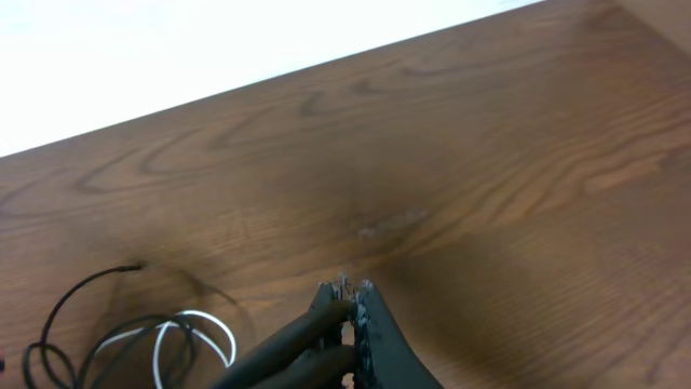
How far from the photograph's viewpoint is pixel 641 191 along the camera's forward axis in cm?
39.9

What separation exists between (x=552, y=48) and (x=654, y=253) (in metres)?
0.334

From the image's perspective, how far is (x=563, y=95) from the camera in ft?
1.589

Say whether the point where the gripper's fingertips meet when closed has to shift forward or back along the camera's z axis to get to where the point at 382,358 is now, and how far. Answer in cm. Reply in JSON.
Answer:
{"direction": "back", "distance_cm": 3.2}

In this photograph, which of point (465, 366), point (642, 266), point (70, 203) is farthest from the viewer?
point (70, 203)

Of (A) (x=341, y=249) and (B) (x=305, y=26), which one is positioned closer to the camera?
(A) (x=341, y=249)

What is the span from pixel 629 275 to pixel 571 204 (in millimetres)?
89

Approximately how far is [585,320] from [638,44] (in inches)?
17.57

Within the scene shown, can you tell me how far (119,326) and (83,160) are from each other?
0.267 meters

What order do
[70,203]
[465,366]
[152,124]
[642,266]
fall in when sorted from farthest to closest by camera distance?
[152,124] → [70,203] → [642,266] → [465,366]

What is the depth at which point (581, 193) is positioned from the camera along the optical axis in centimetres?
40.5

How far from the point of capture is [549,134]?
45.2 cm

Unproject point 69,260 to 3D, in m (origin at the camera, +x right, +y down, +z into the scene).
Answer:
(-0.330, 0.082, 0.420)

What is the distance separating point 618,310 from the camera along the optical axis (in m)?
0.338

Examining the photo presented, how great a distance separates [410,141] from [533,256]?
20.2cm

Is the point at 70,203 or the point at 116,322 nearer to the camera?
the point at 116,322

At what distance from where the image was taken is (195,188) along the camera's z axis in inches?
18.04

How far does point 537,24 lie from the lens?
566mm

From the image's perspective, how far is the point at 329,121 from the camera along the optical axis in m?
0.497

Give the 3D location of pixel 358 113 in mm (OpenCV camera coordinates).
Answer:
(24, -112, 499)

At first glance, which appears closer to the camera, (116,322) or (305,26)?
(116,322)

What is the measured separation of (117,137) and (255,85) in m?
0.219

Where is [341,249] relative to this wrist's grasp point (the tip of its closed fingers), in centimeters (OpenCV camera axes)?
(-0.1, 2.9, 30.2)

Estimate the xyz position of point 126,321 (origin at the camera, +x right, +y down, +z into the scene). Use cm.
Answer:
(-23.3, 13.9, 37.5)

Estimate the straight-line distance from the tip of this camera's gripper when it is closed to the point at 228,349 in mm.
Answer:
307

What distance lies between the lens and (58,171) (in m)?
0.495

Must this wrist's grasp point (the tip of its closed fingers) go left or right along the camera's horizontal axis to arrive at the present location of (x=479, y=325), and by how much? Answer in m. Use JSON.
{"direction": "right", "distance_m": 0.135}
